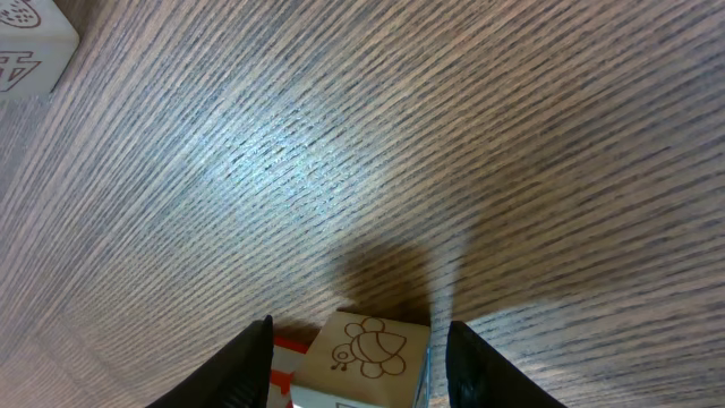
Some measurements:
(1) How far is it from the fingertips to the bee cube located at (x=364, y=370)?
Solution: Around 0.8 centimeters, I'd say.
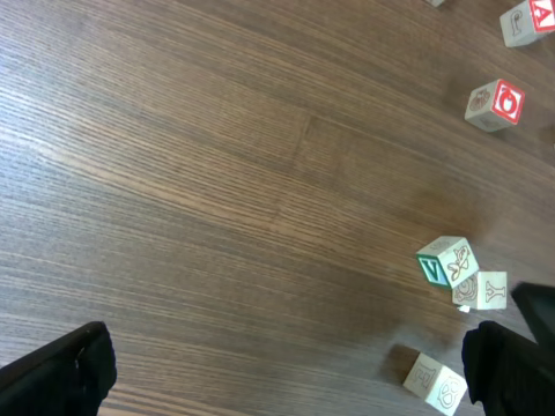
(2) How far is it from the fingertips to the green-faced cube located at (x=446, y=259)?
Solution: Around 22.1 centimeters, I'd say.
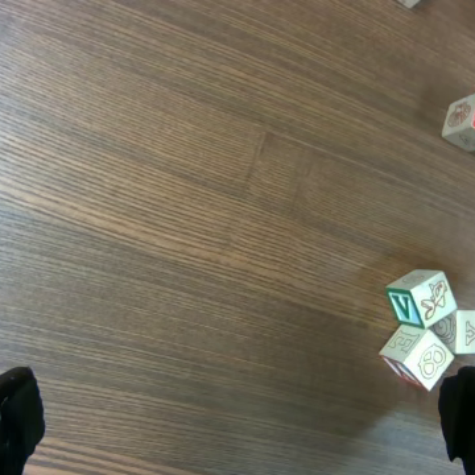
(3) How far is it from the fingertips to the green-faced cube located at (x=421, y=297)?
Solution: Around 22.1 centimeters, I'd say.
